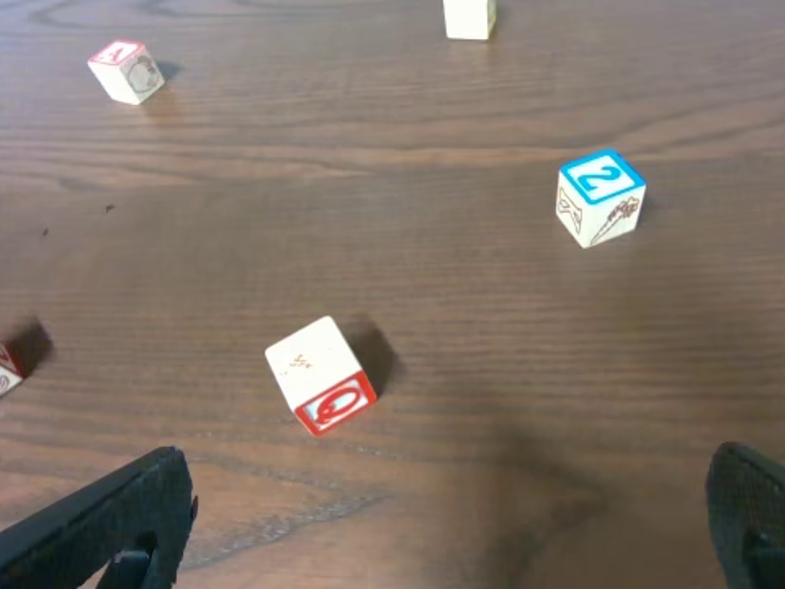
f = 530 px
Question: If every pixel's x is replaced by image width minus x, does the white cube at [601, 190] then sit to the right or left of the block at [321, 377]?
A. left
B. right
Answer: A.

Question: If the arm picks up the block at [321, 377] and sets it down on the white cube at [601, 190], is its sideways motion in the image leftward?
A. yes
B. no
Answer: B.

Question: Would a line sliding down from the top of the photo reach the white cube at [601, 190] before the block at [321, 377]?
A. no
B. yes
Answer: B.

